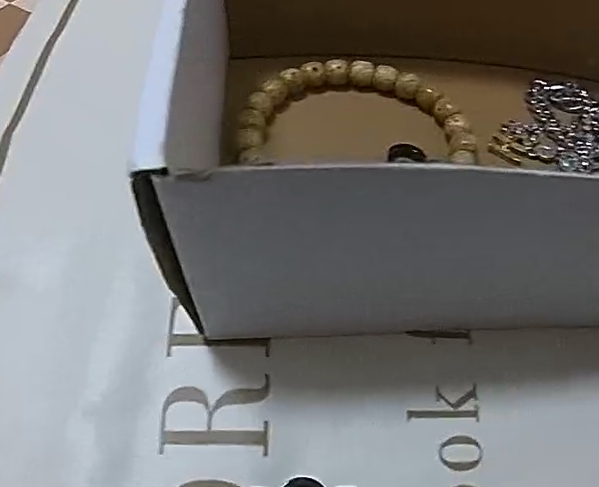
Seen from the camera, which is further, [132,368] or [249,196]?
[132,368]

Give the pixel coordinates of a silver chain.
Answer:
(587,131)

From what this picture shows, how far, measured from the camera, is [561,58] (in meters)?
0.201

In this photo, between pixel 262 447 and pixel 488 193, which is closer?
pixel 488 193

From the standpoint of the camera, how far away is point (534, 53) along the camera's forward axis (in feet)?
0.656

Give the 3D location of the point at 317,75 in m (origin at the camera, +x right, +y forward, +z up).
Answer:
(0.006, 0.188, 0.060)

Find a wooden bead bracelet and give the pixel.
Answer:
(356,76)

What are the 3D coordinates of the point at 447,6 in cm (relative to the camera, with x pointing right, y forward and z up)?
(5.3, 18.5, 9.0)

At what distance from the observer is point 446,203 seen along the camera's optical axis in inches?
3.62

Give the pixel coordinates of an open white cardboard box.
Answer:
(472, 255)

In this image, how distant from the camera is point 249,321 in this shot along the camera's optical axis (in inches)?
5.21

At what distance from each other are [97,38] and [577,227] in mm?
204

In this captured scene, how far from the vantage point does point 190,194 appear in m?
0.087

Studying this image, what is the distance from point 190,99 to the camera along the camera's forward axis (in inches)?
4.44

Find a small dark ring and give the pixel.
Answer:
(302, 483)

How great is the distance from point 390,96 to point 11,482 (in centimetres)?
17.4

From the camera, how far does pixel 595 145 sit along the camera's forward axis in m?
0.184

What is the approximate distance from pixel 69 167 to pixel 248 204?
0.113 metres

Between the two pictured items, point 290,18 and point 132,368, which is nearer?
point 132,368

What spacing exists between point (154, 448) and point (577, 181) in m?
0.113

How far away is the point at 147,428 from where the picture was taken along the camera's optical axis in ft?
0.424
